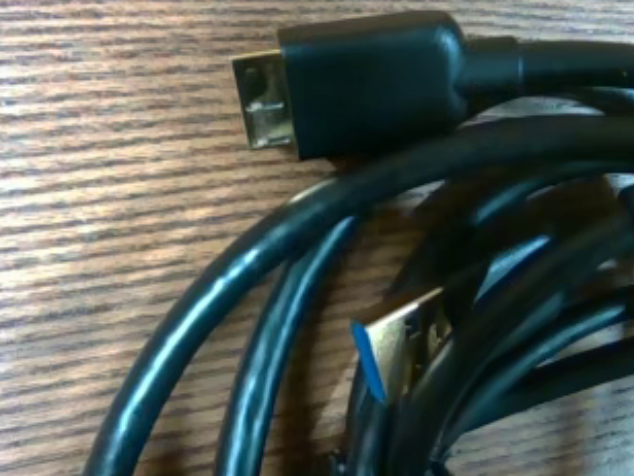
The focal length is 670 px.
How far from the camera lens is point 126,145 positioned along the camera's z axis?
0.090m

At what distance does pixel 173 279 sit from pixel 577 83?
6.0 cm

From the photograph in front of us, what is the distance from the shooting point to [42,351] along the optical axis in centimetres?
9.0

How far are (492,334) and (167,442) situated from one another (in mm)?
48

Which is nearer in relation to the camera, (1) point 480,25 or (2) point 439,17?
(2) point 439,17

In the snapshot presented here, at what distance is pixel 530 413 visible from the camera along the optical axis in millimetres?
112

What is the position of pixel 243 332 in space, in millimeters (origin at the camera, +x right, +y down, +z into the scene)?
(-10, 14, 97)

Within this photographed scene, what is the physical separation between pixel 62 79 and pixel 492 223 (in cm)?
5.9

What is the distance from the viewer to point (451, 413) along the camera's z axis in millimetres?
82

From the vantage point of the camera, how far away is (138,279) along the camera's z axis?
9.2 centimetres

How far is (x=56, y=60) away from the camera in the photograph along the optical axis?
0.285 feet

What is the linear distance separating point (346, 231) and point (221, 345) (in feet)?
0.083

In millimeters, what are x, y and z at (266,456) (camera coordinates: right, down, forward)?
(-7, 33, 100)

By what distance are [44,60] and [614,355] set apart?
0.086 metres

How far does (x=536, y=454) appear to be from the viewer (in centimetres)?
11.4

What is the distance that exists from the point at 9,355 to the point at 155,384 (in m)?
0.022

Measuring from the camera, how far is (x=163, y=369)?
0.265ft

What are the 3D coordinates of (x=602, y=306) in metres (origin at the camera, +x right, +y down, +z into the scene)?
(0.042, 0.010, 0.094)

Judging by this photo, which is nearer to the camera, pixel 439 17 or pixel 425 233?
pixel 439 17

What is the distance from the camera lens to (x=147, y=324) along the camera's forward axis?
93 millimetres
